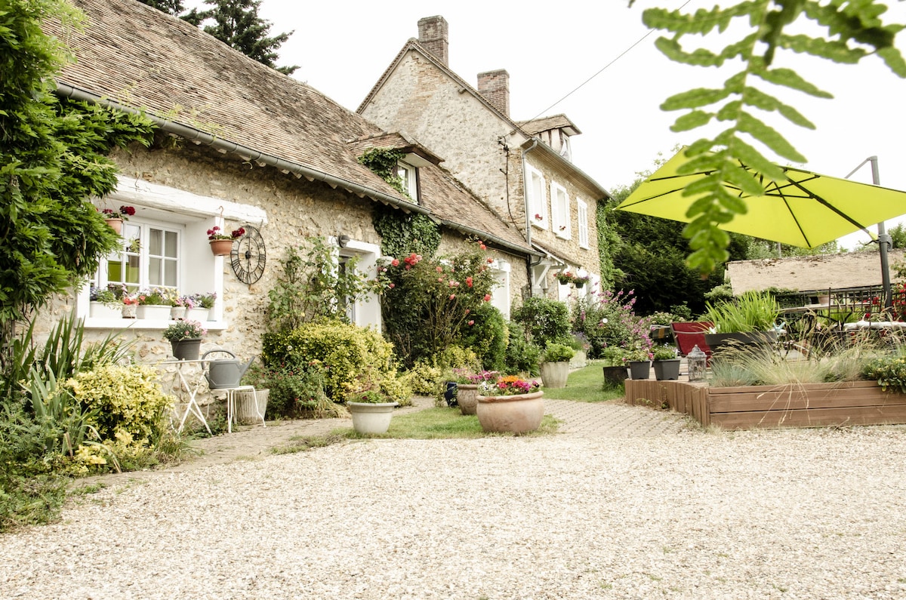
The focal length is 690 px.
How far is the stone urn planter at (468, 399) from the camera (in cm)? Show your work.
Opposite edges: (467, 384), (467, 414)
Real span ≈ 36.1 cm
Apparent span = 414 - 384 = 30 px
Distance from the camera = focal length · real span / apparent span = 690 · 36.1 / 30 = 830.3 cm
